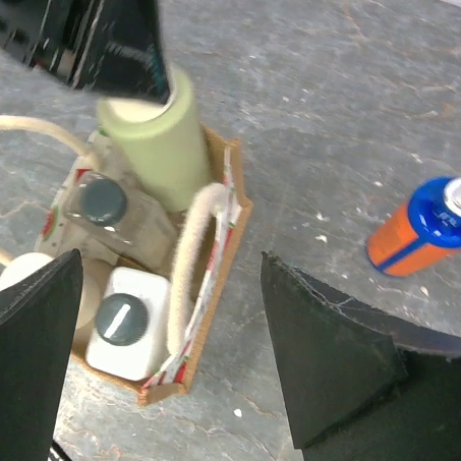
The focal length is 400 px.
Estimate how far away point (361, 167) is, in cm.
45.1
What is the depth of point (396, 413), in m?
0.061
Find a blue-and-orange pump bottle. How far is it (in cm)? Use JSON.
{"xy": [450, 214], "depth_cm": 27.4}
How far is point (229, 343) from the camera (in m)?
0.419
